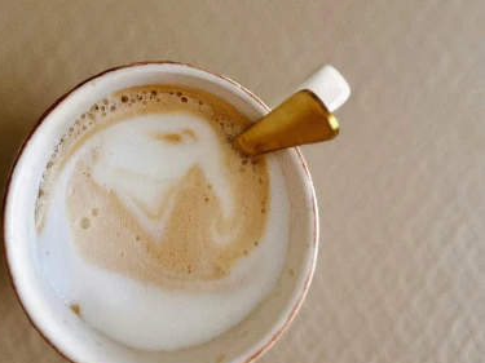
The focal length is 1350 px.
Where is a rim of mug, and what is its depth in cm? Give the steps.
Position in the image: (301, 280)
Edge pixels: (58, 97), (258, 355)
Size in the image = √((258 - 58)² + (355 - 97)²) = 326 px
Actual size ≈ 8.7 cm
Depth = focal length · actual size / size in the image = 1350 · 8.7 / 326 = 36.0 cm
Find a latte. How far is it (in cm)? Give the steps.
Position in the image: (161, 217)
Edge pixels: (129, 91), (192, 344)
Size in the image = √((192 - 129)² + (344 - 91)²) = 261 px
Actual size ≈ 7.6 cm
Depth = focal length · actual size / size in the image = 1350 · 7.6 / 261 = 39.3 cm
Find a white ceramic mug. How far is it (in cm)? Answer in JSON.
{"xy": [92, 339], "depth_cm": 38.2}
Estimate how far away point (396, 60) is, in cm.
41.6
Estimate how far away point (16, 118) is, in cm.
41.5
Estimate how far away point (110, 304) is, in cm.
39.1
